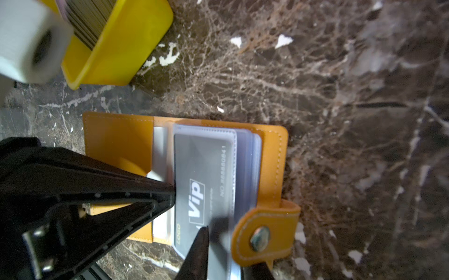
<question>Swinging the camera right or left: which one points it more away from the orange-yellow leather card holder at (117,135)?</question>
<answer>right</answer>
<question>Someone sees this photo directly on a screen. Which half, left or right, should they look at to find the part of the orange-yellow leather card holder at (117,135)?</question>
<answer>left</answer>
